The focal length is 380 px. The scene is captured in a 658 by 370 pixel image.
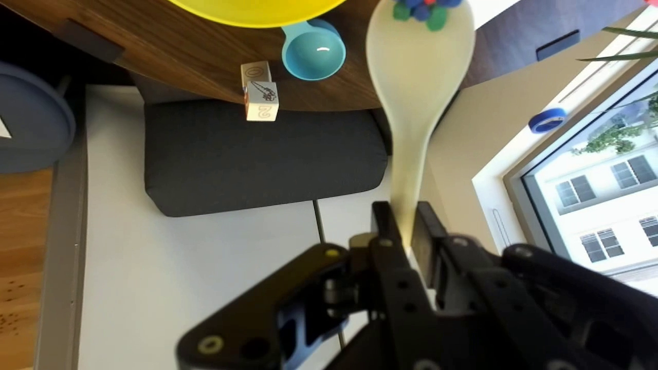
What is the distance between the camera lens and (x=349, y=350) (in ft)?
0.28

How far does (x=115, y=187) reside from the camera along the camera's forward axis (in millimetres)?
1686

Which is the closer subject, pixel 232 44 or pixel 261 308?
pixel 261 308

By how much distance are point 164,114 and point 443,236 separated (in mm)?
1538

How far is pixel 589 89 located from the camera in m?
1.01

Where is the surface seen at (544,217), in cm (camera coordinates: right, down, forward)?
(79.2, 11.4, 140.5)

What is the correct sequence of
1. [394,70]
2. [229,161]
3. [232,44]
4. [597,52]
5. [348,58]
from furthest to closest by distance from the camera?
[229,161] → [597,52] → [348,58] → [232,44] → [394,70]

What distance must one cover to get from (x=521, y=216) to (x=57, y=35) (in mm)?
1471

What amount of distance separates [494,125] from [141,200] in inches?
58.01

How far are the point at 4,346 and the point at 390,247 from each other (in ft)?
6.32

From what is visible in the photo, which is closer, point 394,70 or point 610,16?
point 394,70

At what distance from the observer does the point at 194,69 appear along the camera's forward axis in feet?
1.32

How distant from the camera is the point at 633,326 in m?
0.09

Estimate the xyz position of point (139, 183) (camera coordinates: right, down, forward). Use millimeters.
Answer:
(-866, -12, 1699)

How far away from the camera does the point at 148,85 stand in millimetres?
1399

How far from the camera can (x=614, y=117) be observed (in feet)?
3.69

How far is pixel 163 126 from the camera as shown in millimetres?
1454

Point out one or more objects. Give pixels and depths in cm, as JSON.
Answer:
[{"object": "white spoon", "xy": [411, 76], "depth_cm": 15.0}]
